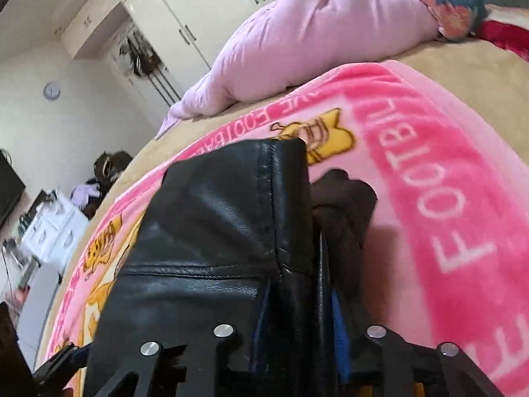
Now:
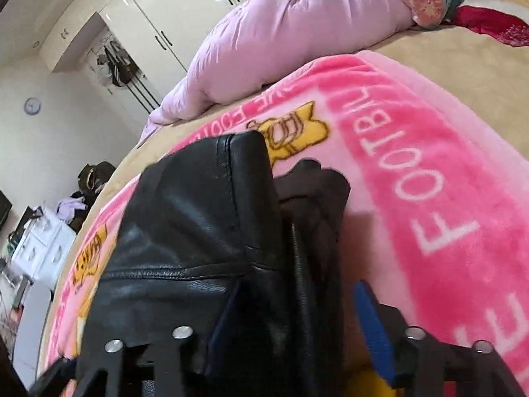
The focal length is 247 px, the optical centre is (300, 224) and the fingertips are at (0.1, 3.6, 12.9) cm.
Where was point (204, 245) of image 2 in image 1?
[235, 244]
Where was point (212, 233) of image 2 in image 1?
[245, 234]
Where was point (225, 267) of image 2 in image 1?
[256, 268]
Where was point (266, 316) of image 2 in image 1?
[291, 318]
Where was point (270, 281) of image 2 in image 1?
[295, 284]
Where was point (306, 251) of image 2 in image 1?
[329, 259]
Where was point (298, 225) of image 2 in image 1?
[325, 233]
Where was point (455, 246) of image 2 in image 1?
[472, 266]
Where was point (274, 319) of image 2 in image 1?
[298, 320]
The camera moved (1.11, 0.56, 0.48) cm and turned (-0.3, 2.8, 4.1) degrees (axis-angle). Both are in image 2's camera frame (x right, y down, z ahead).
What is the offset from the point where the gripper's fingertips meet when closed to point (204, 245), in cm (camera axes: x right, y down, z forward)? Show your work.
Same point in image 1: (235, 244)
Lens distortion: too large to triangulate
Estimated depth ≈ 13.2 cm
Right of the camera ≈ -5.4 cm
Down from the camera ≈ 1.2 cm
From the fingertips = (right, down, depth) - fingertips = (-5.4, 1.2, 13.2) - (0.1, 3.6, 12.9) = (-5.5, -2.4, 0.3) cm
Between the fingers? no
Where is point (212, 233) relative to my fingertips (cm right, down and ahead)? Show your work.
Same point in image 1: (245, 234)
Lens distortion: too large to triangulate
Estimated depth ≈ 13.2 cm
Right of the camera ≈ -4.9 cm
Down from the camera ≈ 0.5 cm
From the fingertips = (right, down, depth) - fingertips = (-4.9, 0.5, 13.2) - (0.1, 3.6, 12.9) = (-5.0, -3.1, 0.3) cm
Between the fingers? no
